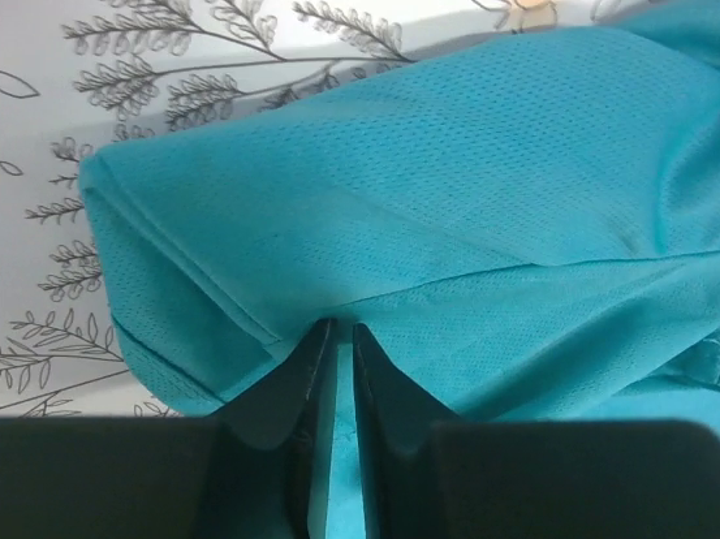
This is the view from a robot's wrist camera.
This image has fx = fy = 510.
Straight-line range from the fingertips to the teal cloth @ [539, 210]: 0.064 m.
